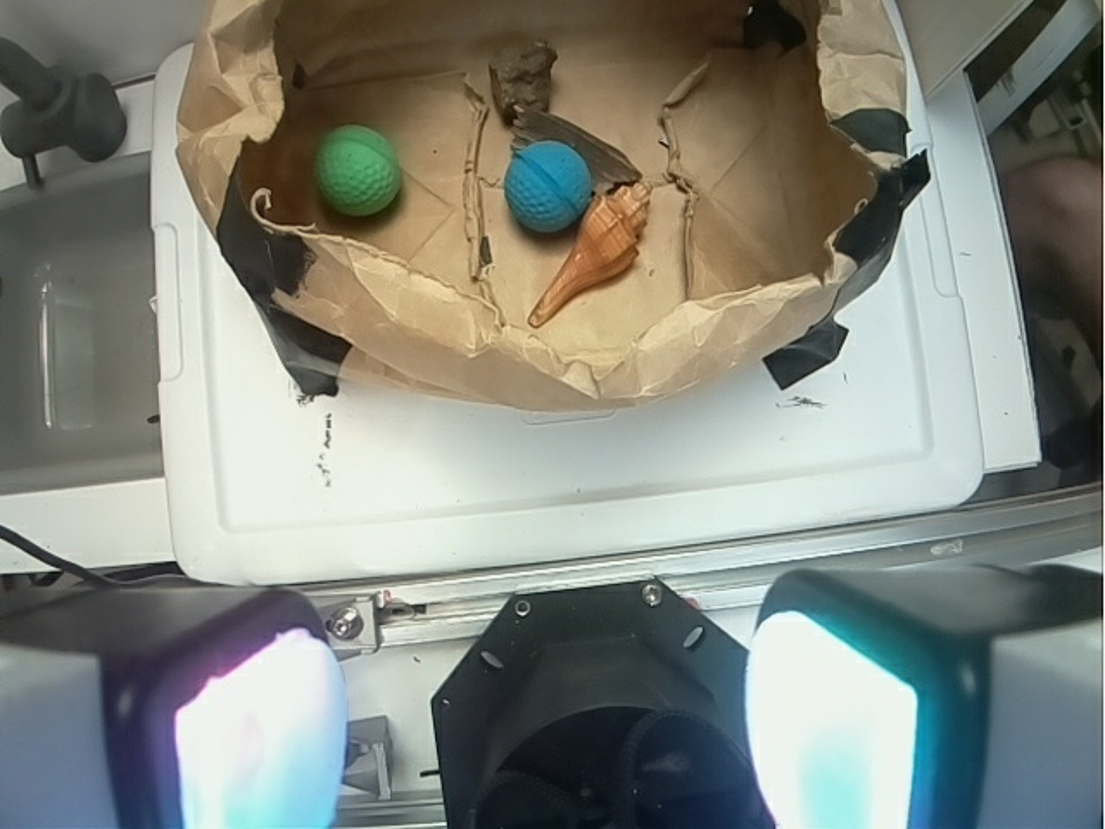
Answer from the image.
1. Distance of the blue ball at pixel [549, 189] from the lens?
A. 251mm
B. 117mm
A.
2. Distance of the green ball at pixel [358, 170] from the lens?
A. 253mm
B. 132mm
A.
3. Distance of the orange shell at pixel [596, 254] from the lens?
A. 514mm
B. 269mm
B.
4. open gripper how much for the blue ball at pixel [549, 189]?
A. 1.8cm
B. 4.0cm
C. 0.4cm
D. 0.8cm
B.
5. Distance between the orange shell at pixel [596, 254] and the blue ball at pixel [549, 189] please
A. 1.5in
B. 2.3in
A.
